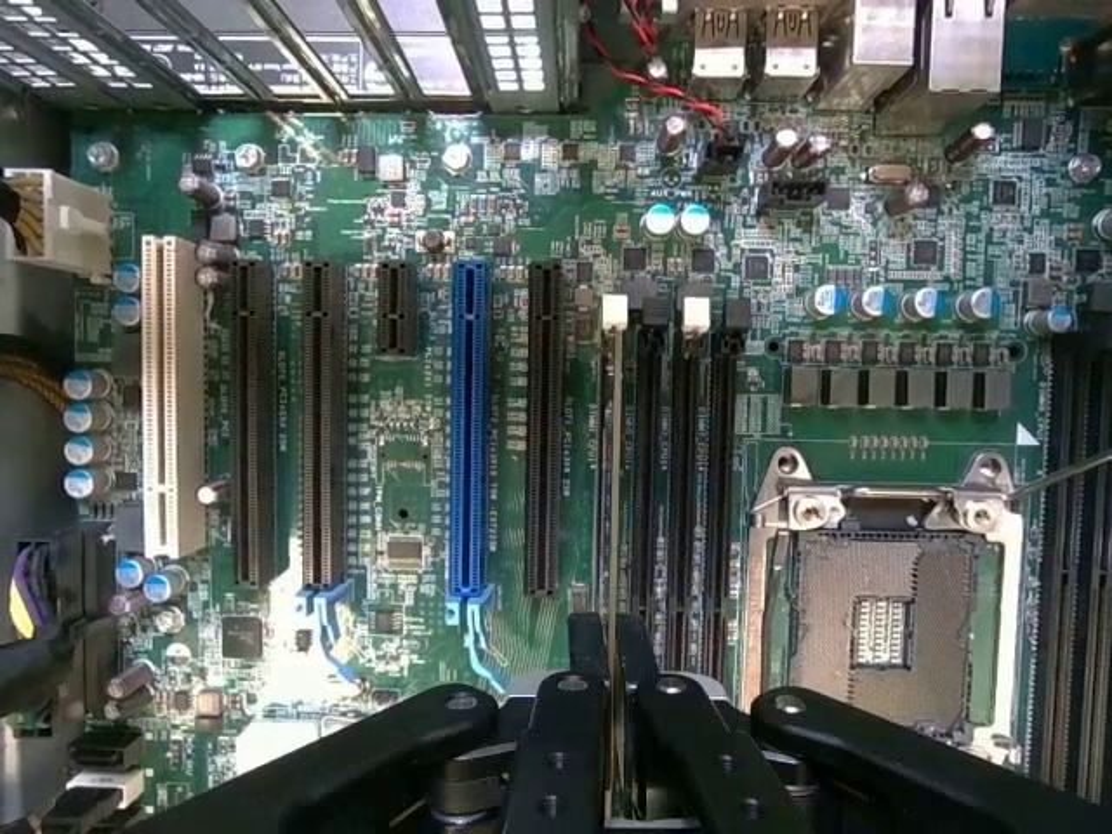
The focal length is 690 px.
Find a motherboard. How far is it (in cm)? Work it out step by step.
Pixel: (469, 381)
Endpoints: (111, 462), (1047, 430)
Size in the image = sqrt((1047 - 111)^2 + (462 - 430)^2) = 937 px
Real size: about 26.4 cm
Distance = focal length * real size / size in the image = 690 * 26.4 / 937 = 19.4 cm
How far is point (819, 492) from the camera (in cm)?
18.6
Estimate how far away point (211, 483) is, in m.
0.187
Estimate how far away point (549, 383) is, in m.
0.184
